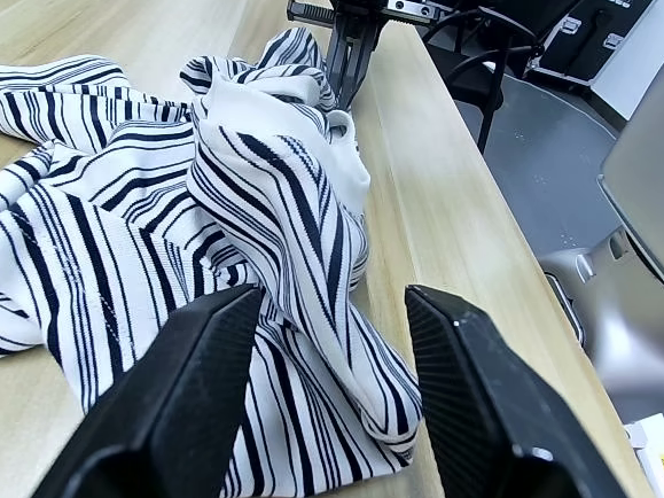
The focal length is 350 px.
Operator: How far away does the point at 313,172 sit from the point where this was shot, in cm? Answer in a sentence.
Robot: The camera is separated from the point at 313,172 by 11.4cm.
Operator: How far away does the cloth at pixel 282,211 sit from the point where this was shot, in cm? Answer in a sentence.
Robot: The cloth at pixel 282,211 has a depth from the camera of 11.5cm.
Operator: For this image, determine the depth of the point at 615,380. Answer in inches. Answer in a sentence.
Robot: From the viewpoint of this photo, the point at 615,380 is 7.7in away.
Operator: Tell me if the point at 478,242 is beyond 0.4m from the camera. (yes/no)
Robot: No
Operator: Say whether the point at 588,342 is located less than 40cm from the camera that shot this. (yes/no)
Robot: Yes
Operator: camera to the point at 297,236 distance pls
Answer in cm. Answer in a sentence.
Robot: Seen from the camera, the point at 297,236 lies at a depth of 11.2cm.
